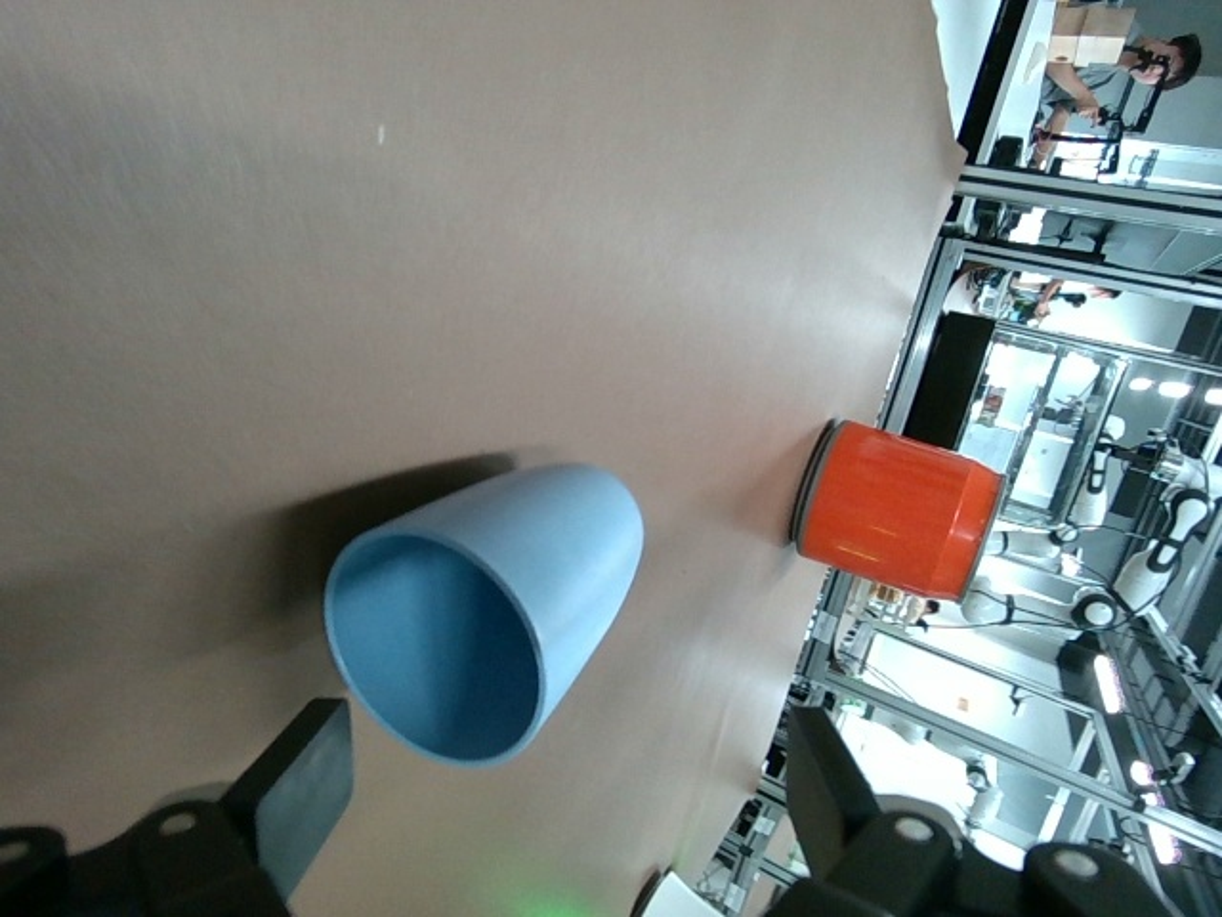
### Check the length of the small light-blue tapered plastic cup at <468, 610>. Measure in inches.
4.1 inches end to end.

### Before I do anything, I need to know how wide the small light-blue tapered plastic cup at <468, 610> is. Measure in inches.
I'd say 3.0 inches.

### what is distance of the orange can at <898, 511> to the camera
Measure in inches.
Approximately 32.7 inches.

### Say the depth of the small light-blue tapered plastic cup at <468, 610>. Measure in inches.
Approximately 10.5 inches.

